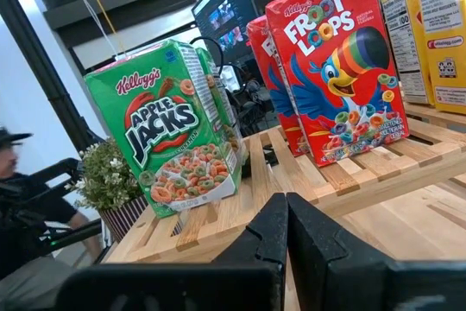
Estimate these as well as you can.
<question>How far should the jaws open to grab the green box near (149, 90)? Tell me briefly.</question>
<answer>Roughly 3.1 inches.</answer>
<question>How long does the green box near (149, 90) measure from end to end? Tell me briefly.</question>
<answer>Roughly 4.8 inches at its longest.</answer>
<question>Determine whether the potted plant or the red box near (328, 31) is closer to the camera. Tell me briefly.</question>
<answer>I'd say the red box.</answer>
